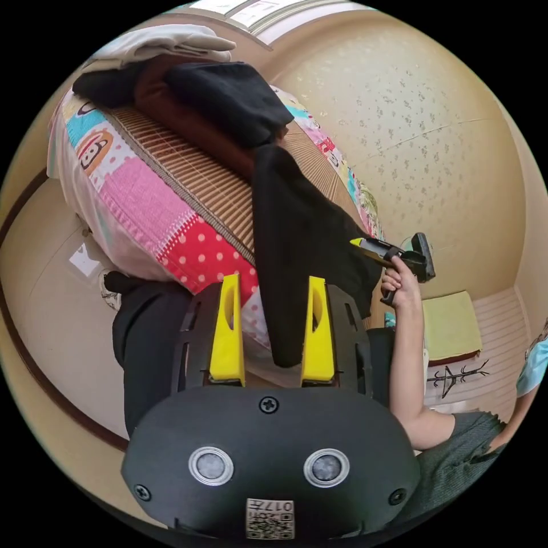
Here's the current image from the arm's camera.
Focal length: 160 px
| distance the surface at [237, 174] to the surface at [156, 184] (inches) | 5.1 |
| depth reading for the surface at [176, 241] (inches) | 5.8 |
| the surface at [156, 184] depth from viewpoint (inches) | 5.1 |
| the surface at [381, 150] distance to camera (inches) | 38.1 |
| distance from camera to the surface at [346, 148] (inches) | 42.8 |
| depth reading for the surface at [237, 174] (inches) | 8.6 |
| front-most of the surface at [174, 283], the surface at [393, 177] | surface at [174, 283] |
